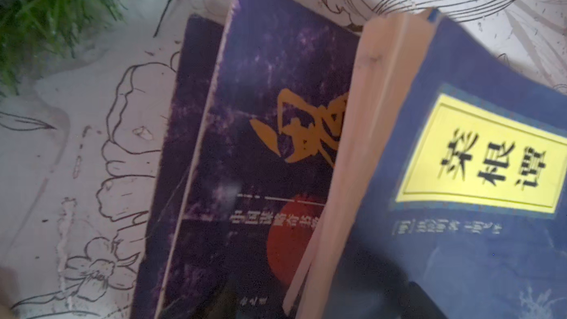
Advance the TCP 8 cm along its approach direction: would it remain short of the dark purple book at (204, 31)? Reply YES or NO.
NO
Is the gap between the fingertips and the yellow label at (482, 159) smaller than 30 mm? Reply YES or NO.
NO
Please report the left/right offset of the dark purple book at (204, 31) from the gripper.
Left by 42 mm
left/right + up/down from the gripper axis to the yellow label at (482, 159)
Right by 57 mm, then up by 41 mm
